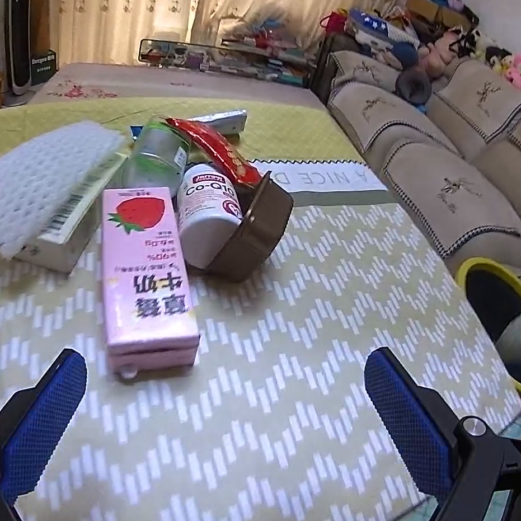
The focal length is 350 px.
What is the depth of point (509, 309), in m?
0.423
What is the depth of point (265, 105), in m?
0.425
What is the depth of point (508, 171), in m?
1.200
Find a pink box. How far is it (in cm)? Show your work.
Location: (148, 306)
Edges: (103, 281), (187, 275)
Apparent size = √((187 - 103)² + (281 - 275)²) = 84 px
Actual size ≈ 4.7 cm
Depth = focal length × actual size / apparent size = 350 × 4.7 / 84 = 19.6 cm
